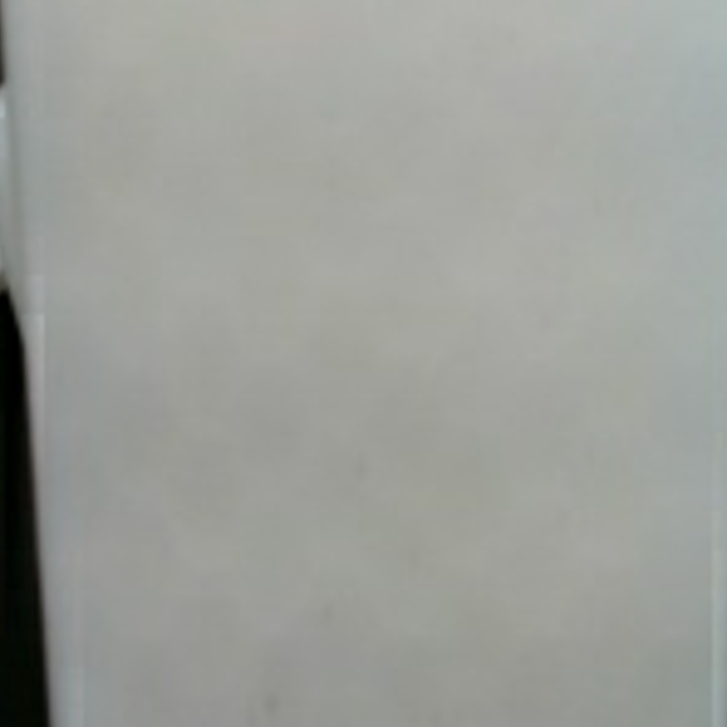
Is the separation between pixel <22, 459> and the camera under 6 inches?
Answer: no
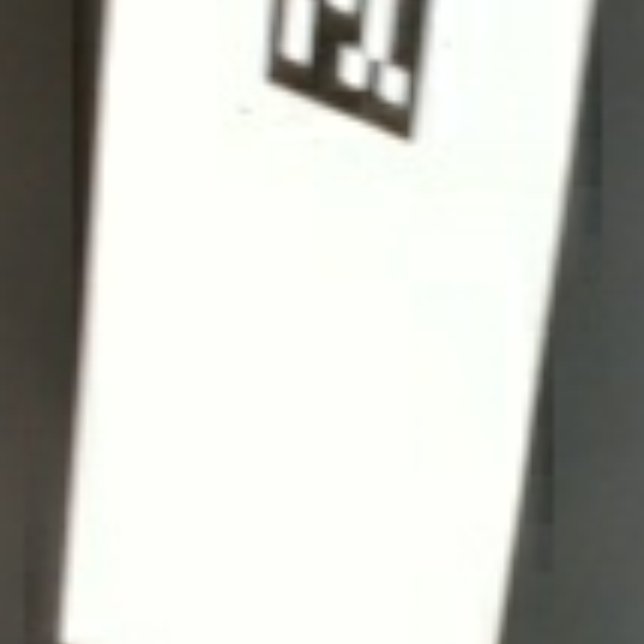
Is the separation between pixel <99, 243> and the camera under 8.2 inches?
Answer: yes
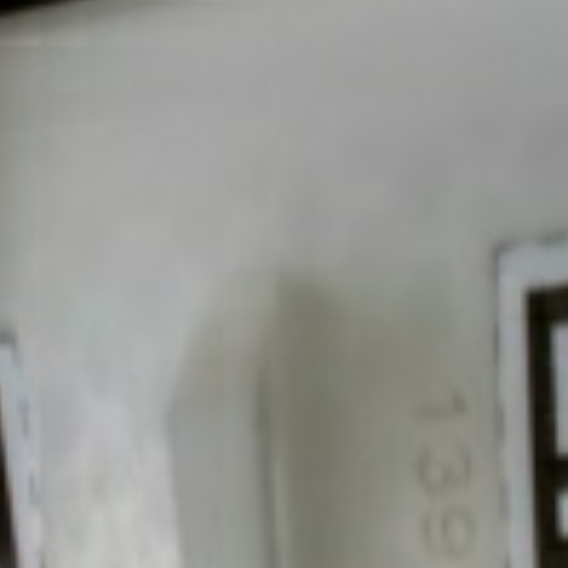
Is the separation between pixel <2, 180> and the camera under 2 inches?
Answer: no
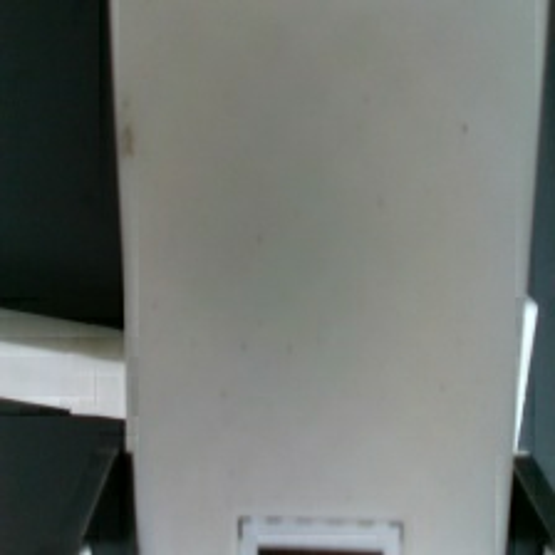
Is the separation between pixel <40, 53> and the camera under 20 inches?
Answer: yes
